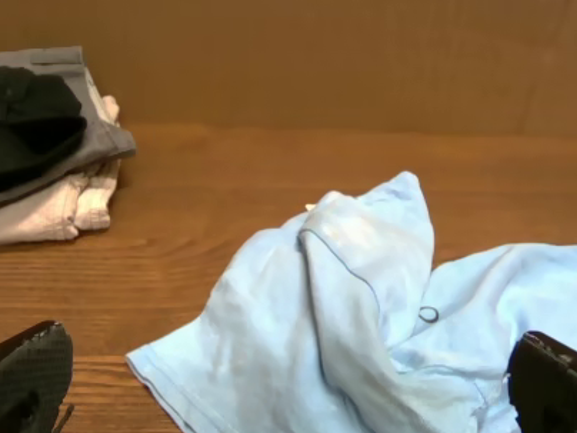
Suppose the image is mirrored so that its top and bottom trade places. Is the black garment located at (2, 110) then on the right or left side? left
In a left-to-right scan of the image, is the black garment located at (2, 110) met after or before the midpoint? before
